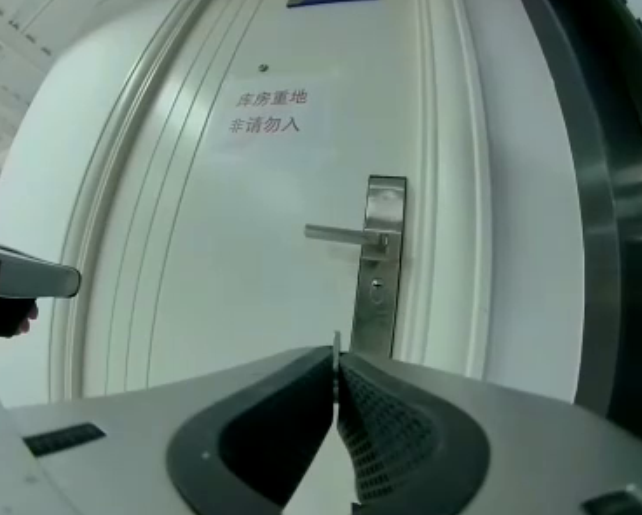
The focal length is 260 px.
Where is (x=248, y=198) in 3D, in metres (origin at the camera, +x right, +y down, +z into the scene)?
(-0.151, -0.120, 0.526)

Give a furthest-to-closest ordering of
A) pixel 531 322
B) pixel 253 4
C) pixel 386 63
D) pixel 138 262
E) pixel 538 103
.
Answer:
1. pixel 253 4
2. pixel 138 262
3. pixel 386 63
4. pixel 538 103
5. pixel 531 322

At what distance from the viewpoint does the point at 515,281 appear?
1.177 ft

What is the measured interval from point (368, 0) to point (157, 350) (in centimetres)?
106.7

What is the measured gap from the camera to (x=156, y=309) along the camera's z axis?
0.55m

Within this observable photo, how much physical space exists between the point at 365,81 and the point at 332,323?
51.8 centimetres

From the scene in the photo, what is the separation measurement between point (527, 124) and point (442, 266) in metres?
0.34

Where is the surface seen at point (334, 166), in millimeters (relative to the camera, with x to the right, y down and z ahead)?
(24, -177, 492)

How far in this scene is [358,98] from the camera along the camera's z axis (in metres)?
0.50

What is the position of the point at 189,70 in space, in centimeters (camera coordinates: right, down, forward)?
(-42.1, -55.4, 64.5)

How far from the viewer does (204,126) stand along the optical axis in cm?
58.7

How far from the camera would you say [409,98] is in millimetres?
473

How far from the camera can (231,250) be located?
520 mm

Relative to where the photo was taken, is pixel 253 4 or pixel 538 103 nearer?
pixel 538 103

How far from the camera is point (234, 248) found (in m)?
0.52

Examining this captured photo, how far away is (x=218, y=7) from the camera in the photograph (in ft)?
2.25

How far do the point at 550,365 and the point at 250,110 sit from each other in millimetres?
794

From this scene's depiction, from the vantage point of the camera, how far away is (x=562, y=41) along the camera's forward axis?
311 mm

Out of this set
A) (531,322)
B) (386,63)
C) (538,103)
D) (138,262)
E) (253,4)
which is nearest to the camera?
(531,322)

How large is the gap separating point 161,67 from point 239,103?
0.40 m

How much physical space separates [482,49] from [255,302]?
2.413 ft

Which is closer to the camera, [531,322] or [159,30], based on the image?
[531,322]
